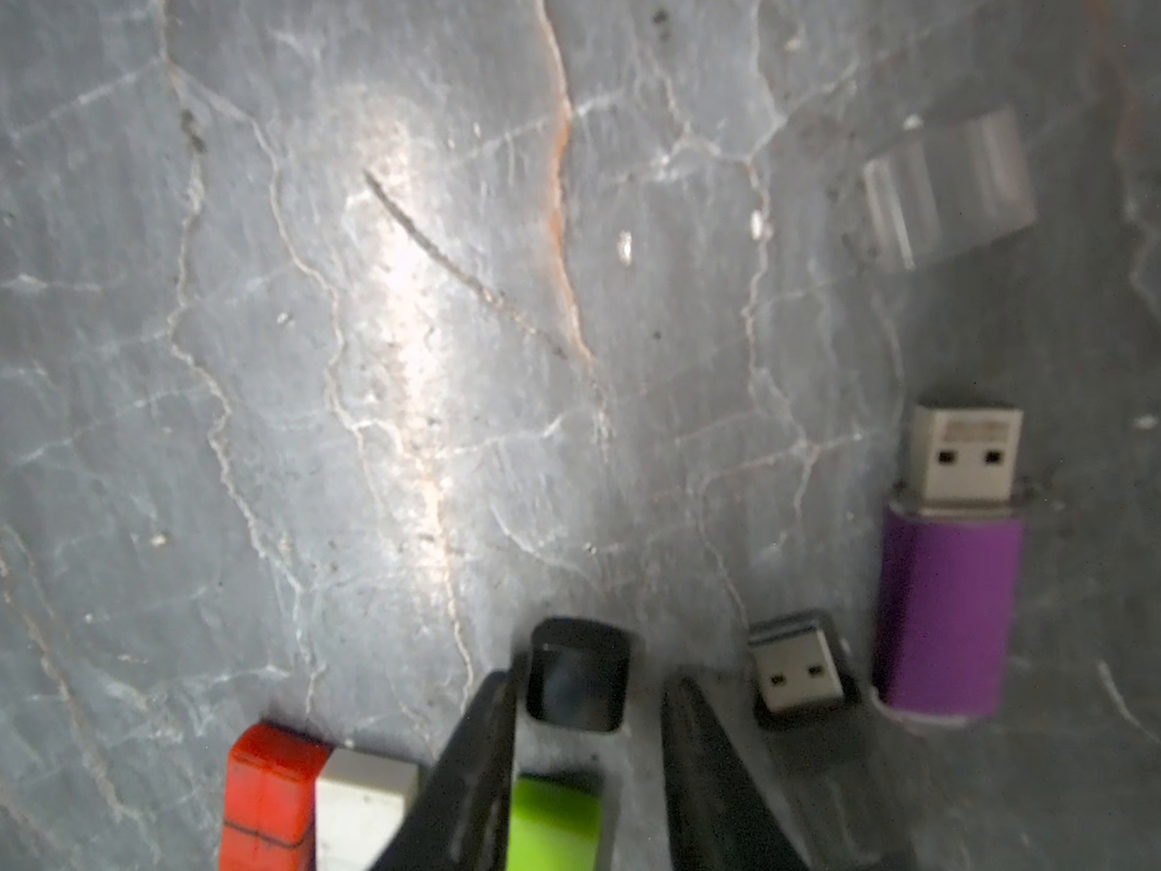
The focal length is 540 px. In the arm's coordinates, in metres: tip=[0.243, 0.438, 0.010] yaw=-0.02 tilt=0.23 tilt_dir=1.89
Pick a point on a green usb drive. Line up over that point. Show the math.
Green usb drive: pixel (555, 822)
Spot straight below the gripper: (599, 699)
Offset right in the image ≈ -0.008 m
Offset up in the image ≈ -0.020 m
Image right, in the arm's axes = (cos(yaw), sin(yaw)) = (cos(-0.02), sin(-0.02)) = (1.000, -0.020)
Image up, in the arm's axes = (-sin(yaw), cos(yaw)) = (0.020, 1.000)
Move = offset right × image right + offset up × image up = -0.008 × (1.000, -0.020) + (-0.020) × (0.020, 1.000) = (-0.008, -0.020) m
Target = tip + move = (0.243, 0.438) + (-0.008, -0.020) = (0.235, 0.418) m
Length of the move = √((-0.008)² + (-0.020)²) = 0.022 m
Already lined up (within 0.02 m)? 0.022 ≥ 0.02, so no
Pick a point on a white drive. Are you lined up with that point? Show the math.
White drive: pixel (364, 814)
Spot straight below the gripper: (599, 699)
Offset right in the image ≈ -0.045 m
Offset up in the image ≈ -0.025 m
Image right, in the arm's axes = (cos(yaw), sin(yaw)) = (cos(-0.02), sin(-0.02)) = (1.000, -0.020)
Image up, in the arm's axes = (-sin(yaw), cos(yaw)) = (0.020, 1.000)
Move = offset right × image right + offset up × image up = -0.045 × (1.000, -0.020) + (-0.025) × (0.020, 1.000) = (-0.045, -0.024) m
Target = tip + move = (0.243, 0.438) + (-0.045, -0.024) = (0.198, 0.414) m
Length of the move = √((-0.045)² + (-0.024)²) = 0.051 m
Lined up (within 0.02 m)? 0.051 ≥ 0.02, so no
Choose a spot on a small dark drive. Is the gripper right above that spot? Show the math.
Small dark drive: pixel (798, 672)
Spot straight below the gripper: (599, 699)
Offset right in the image ≈ 0.032 m
Offset up in the image ≈ 0.013 m
Image right, in the arm's axes = (cos(yaw), sin(yaw)) = (cos(-0.02), sin(-0.02)) = (1.000, -0.020)
Image up, in the arm's axes = (-sin(yaw), cos(yaw)) = (0.020, 1.000)
Move = offset right × image right + offset up × image up = 0.032 × (1.000, -0.020) + 0.013 × (0.020, 1.000) = (0.032, 0.012) m
Target = tip + move = (0.243, 0.438) + (0.032, 0.012) = (0.275, 0.450) m
Length of the move = √(0.032² + 0.012²) = 0.034 m
Lined up (within 0.02 m)? 0.034 ≥ 0.02, so no
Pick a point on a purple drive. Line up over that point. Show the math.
Purple drive: pixel (948, 601)
Spot straight below the gripper: (599, 699)
Offset right in the image ≈ 0.050 m
Offset up in the image ≈ 0.027 m
Image right, in the arm's axes = (cos(yaw), sin(yaw)) = (cos(-0.02), sin(-0.02)) = (1.000, -0.020)
Image up, in the arm's axes = (-sin(yaw), cos(yaw)) = (0.020, 1.000)
Move = offset right × image right + offset up × image up = 0.050 × (1.000, -0.020) + 0.027 × (0.020, 1.000) = (0.051, 0.026) m
Target = tip + move = (0.243, 0.438) + (0.051, 0.026) = (0.294, 0.464) m
Length of the move = √(0.051² + 0.026²) = 0.057 m
Already lined up (within 0.02 m)? 0.057 ≥ 0.02, so no
